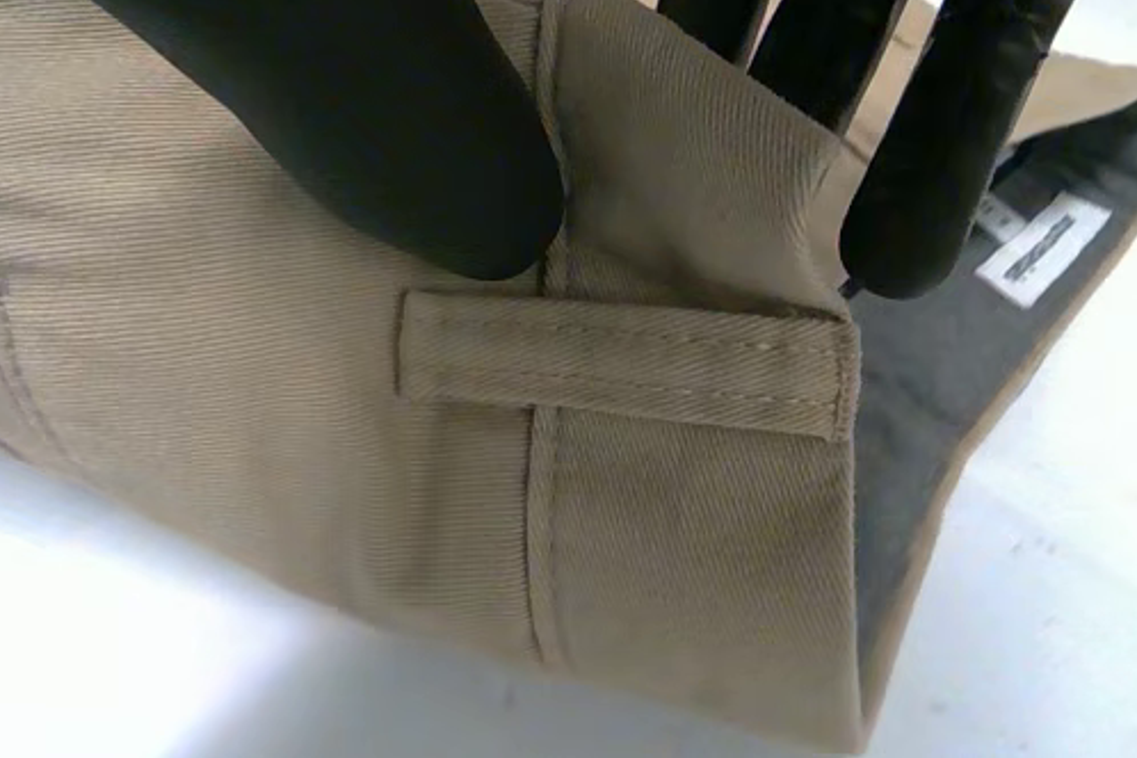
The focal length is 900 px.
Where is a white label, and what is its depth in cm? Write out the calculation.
Pixel: (1049, 245)
Endpoints: (1025, 226), (1067, 265)
Apparent span = sqrt((1067 - 1025)^2 + (265 - 226)^2) = 57 px
True span ≈ 1.6 cm
Depth = focal length * true span / apparent span = 900 * 1.6 / 57 = 25.3 cm
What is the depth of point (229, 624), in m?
0.140
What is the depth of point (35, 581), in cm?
14.0
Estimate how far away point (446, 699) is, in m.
0.139
